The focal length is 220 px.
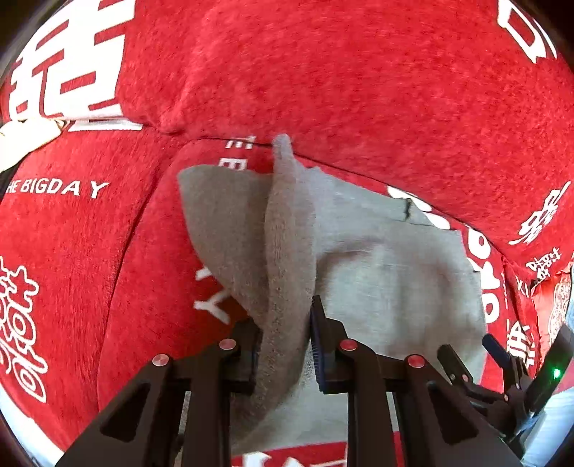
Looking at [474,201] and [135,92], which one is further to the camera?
[474,201]

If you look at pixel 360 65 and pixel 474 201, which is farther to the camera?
pixel 474 201

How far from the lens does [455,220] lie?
28.2 cm

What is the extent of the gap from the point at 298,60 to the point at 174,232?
200 mm

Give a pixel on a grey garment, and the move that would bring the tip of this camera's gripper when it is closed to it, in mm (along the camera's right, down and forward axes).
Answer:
(387, 273), offset (104, -4, 80)

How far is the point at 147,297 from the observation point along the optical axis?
0.582ft

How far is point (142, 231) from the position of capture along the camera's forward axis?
204mm

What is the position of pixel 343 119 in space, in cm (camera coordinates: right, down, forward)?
(5.4, -11.7, 18.2)

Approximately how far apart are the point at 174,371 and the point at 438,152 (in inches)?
10.91

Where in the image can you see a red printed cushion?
(553,309)

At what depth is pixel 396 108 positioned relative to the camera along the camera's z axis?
15.7cm

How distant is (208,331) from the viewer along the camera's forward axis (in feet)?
0.578

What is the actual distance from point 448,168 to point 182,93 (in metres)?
0.311

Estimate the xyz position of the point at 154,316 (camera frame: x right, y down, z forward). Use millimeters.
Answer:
(-124, 68, 172)

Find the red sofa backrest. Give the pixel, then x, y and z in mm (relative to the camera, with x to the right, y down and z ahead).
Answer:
(340, 71), at (45, -144, 141)

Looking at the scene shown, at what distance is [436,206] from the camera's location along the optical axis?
0.273 metres

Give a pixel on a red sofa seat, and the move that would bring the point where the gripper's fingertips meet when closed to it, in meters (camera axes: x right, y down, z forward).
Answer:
(151,287), offset (-0.130, 0.007, 0.051)

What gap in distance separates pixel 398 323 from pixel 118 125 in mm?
437

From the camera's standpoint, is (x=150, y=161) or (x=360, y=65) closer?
(x=360, y=65)

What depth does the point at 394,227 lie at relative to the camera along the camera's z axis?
0.245 m

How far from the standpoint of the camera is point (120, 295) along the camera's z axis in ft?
0.565
